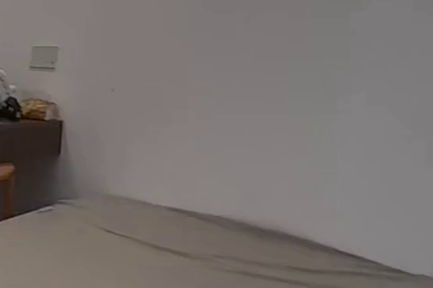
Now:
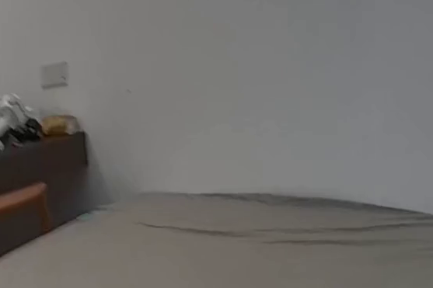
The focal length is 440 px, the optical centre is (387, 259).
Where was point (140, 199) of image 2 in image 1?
[104, 201]
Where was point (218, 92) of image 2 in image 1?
[199, 109]
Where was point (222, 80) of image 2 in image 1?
[205, 97]
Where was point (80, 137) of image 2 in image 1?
[56, 125]
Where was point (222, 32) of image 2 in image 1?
[214, 49]
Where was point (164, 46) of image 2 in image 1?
[155, 52]
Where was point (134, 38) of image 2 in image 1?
[128, 37]
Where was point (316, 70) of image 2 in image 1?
[298, 105]
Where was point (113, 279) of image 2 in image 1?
[63, 281]
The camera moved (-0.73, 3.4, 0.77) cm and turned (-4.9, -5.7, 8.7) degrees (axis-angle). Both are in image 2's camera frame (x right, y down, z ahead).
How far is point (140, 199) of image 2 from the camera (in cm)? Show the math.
Match in image 1: (104, 201)
Lens distortion: too large to triangulate
Depth by eye ~ 141.6 cm
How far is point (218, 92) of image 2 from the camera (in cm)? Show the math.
Match in image 1: (199, 109)
Lens distortion: too large to triangulate
Depth by eye ~ 134.7 cm
